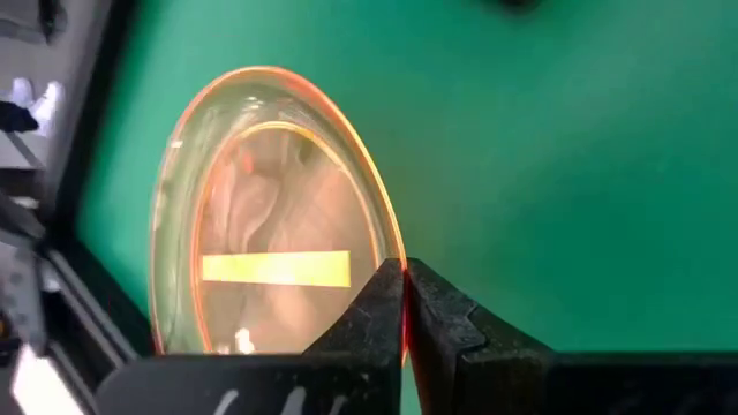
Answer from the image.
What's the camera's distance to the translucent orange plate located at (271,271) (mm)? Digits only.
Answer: 163
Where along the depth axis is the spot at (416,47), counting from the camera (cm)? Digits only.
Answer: 13.6
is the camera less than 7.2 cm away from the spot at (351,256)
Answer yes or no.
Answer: no
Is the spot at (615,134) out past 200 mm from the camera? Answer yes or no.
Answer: no
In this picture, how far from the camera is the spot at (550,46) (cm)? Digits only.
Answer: 11.7
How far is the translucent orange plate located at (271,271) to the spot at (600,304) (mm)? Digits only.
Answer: 125
